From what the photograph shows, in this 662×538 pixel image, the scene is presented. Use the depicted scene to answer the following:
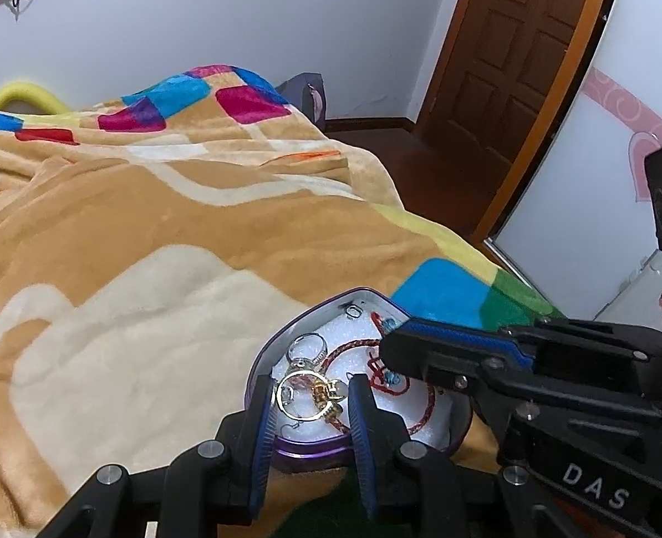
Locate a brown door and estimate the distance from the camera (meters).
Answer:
[524, 54], 1.235 meters

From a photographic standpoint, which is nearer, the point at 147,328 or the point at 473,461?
the point at 473,461

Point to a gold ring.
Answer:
[300, 399]

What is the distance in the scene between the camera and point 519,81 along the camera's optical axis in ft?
4.359

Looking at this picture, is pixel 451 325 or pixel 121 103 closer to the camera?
pixel 451 325

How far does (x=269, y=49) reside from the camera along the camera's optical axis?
3.986 feet

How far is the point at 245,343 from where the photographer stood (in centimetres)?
18.1

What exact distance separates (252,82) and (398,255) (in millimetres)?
512

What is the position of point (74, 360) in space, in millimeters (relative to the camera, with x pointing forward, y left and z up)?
(143, 141, -47)

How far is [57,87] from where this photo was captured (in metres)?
0.767

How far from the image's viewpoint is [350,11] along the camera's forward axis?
4.123 feet

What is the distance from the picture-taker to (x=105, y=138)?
0.427m

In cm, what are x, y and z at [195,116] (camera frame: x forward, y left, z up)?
(51.6, 22.9, 26.9)

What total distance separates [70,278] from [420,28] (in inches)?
81.00

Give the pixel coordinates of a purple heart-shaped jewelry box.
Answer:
(265, 354)

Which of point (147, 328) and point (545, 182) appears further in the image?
point (545, 182)

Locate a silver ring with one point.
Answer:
(308,345)

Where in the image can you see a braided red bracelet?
(427,414)

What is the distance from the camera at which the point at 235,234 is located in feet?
0.763

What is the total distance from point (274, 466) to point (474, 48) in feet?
6.648

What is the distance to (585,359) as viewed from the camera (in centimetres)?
10.7

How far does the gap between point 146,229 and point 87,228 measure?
0.043m
